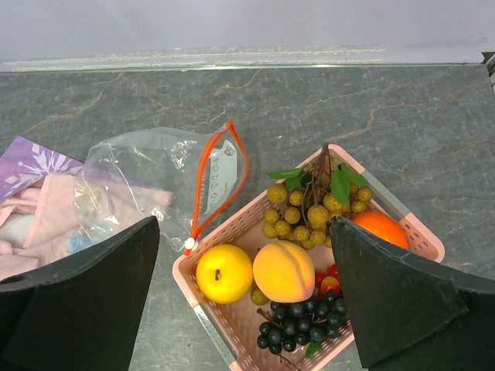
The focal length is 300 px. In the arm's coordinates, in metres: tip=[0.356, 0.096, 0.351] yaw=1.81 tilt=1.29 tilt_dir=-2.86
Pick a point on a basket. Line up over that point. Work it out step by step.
Basket: at (230, 325)
Where the gripper would land: (273, 277)
Offset right in the picture ≈ -0.067 m
Offset up in the picture ≈ -0.058 m
Picture right, in the arm's axes = (cos(yaw), sin(yaw)) = (cos(1.81), sin(1.81)) = (-0.237, 0.972)
Picture up, in the arm's axes = (-sin(yaw), cos(yaw)) = (-0.972, -0.237)
Move = offset right × picture right + offset up × picture up = -0.067 × (-0.237, 0.972) + (-0.058) × (-0.972, -0.237) = (0.072, -0.051) m
Target = tip + move = (0.356, 0.096) + (0.072, -0.051) = (0.428, 0.045) m
Distance to move = √(0.072² + (-0.051)²) = 0.088 m
Lined up already (within 0.02 m)? 0.088 ≥ 0.02, so no
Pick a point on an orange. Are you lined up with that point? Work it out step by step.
Orange: at (375, 222)
Where the gripper would land: (273, 277)
Offset right in the picture ≈ 0.137 m
Offset up in the picture ≈ 0.067 m
Picture right, in the arm's axes = (cos(yaw), sin(yaw)) = (cos(1.81), sin(1.81)) = (-0.237, 0.972)
Picture up, in the arm's axes = (-sin(yaw), cos(yaw)) = (-0.972, -0.237)
Move = offset right × picture right + offset up × picture up = 0.137 × (-0.237, 0.972) + 0.067 × (-0.972, -0.237) = (-0.098, 0.117) m
Target = tip + move = (0.356, 0.096) + (-0.098, 0.117) = (0.258, 0.213) m
Distance to move = √((-0.098)² + 0.117²) = 0.153 m
Lined up (within 0.02 m)? 0.153 ≥ 0.02, so no
